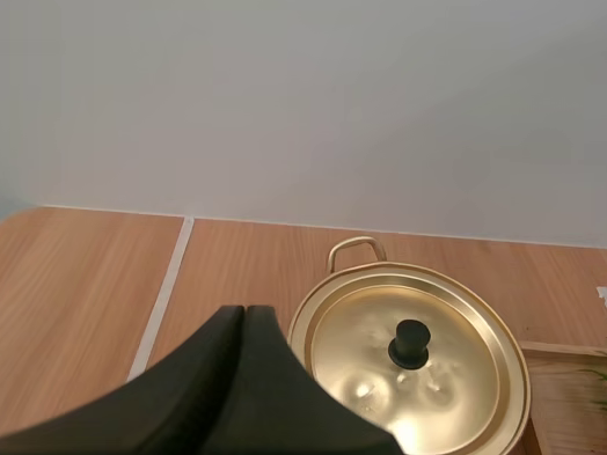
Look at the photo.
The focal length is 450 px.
How far away from the viewer does the spot at column 16, row 214 sit (cm)?
Answer:
51.3
Which is closer: the black knob at column 411, row 342, the spot at column 102, row 195?
Answer:
black knob at column 411, row 342
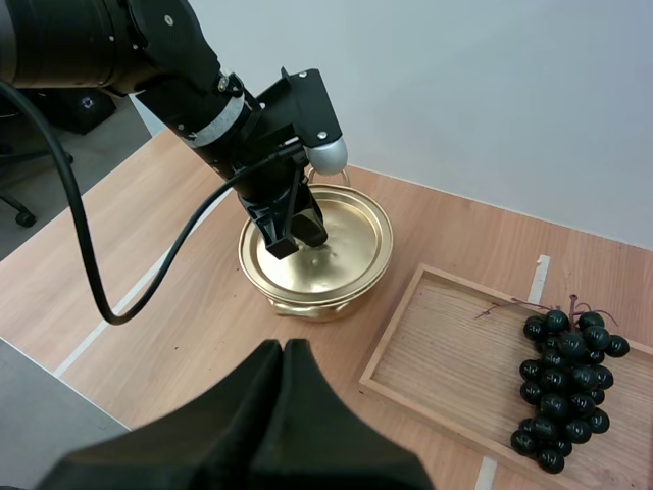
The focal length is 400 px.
How far away from the viewer does the thin reddish stem at column 530, row 304 sit (cm)?
Answer:
41.7
Which is closer: the spot at column 134, row 396, the spot at column 163, row 303?
Answer:
spot at column 134, row 396
